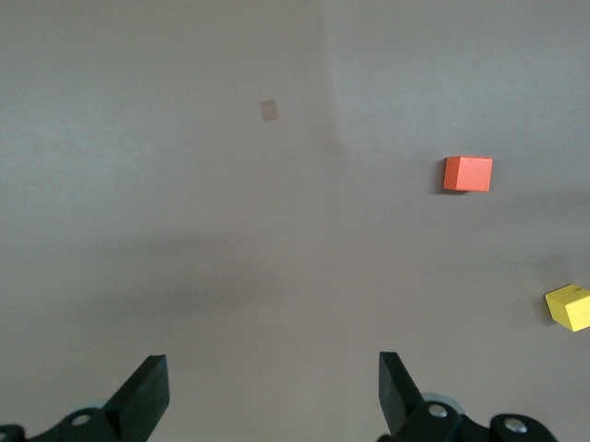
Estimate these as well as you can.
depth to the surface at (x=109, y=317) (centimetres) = 60
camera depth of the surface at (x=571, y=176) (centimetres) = 56
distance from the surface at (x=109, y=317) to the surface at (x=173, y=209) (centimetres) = 22
